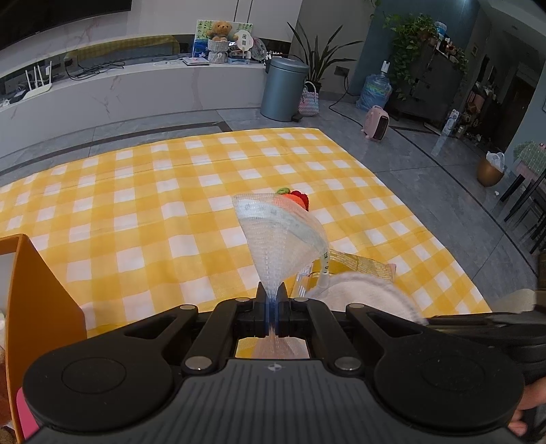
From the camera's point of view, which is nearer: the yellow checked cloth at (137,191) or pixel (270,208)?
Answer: pixel (270,208)
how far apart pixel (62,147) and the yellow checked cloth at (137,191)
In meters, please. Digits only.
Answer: 1.231
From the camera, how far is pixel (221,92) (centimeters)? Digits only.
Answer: 140.9
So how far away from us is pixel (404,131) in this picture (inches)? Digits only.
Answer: 81.0
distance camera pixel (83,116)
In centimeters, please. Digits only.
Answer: 105.4
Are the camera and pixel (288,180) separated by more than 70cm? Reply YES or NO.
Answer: NO
